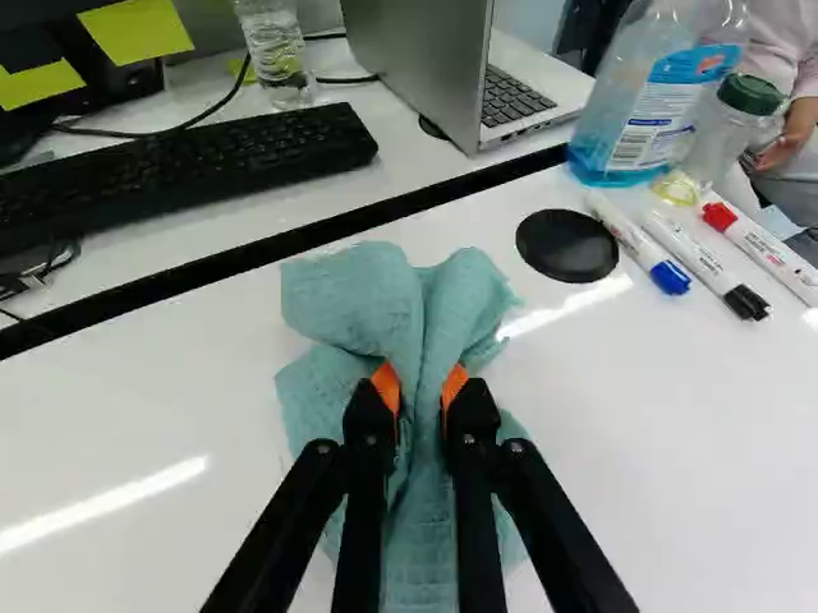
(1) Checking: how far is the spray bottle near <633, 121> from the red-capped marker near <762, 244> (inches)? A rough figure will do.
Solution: 6 in.
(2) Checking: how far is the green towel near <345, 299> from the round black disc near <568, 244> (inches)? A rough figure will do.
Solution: 8 in.
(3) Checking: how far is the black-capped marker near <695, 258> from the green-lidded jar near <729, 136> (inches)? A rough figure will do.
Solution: 4 in.
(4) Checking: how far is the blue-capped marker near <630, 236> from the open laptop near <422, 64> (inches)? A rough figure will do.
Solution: 11 in.
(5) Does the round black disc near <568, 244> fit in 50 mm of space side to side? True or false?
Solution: False.
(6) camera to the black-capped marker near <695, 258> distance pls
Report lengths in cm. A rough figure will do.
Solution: 25 cm.
